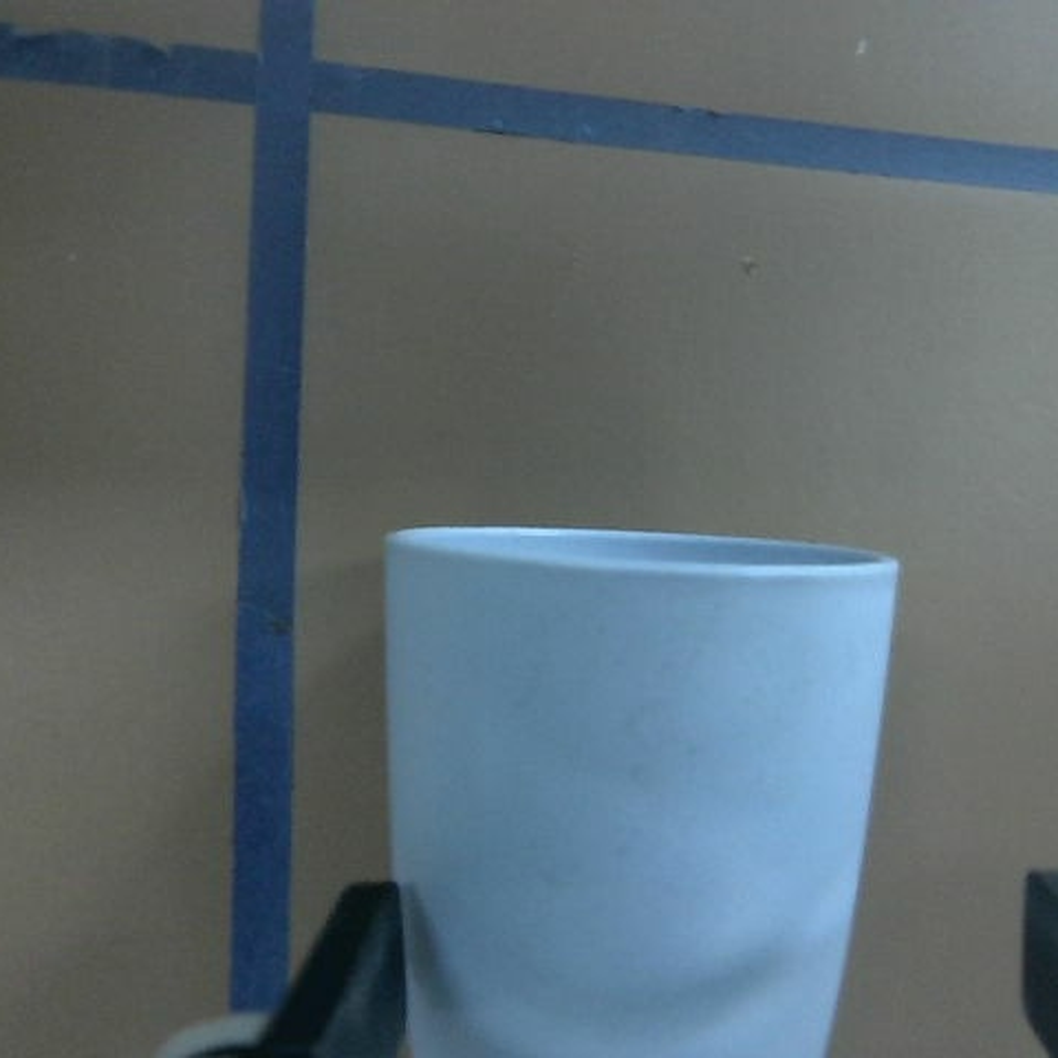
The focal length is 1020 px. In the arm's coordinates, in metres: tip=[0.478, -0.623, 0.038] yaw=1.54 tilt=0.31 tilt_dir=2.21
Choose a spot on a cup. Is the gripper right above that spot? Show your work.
Cup: pixel (638, 715)
Where the gripper would land: (706, 900)
Error right in the image ≈ -0.015 m
Error up in the image ≈ 0.032 m
Image right, in the arm's axes = (cos(yaw), sin(yaw)) = (cos(1.54), sin(1.54)) = (0.031, 1.000)
Image up, in the arm's axes = (-sin(yaw), cos(yaw)) = (-1.000, 0.031)
Move = error right · image right + error up · image up = -0.015 · (0.031, 1.000) + 0.032 · (-1.000, 0.031) = (-0.032, -0.014) m
Goal = tip + move = (0.478, -0.623) + (-0.032, -0.014) = (0.446, -0.637) m
Length of the move = √((-0.032)² + (-0.014)²) = 0.035 m
Lined up (within 0.02 m)? 0.035 ≥ 0.02, so no
